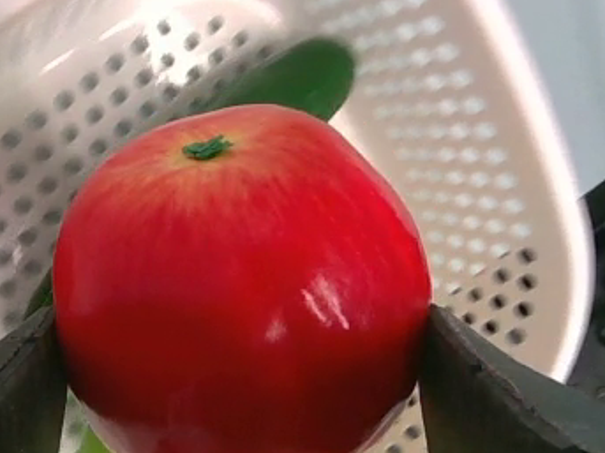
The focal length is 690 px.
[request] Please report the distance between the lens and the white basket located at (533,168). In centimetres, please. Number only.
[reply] 25.9
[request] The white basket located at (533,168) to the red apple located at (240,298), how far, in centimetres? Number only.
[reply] 17.6
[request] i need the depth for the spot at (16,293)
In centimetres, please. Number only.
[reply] 25.1
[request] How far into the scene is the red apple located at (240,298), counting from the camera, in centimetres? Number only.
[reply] 11.5
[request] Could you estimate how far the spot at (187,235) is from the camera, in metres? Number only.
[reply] 0.117
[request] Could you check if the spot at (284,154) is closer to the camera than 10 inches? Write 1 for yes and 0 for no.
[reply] 1
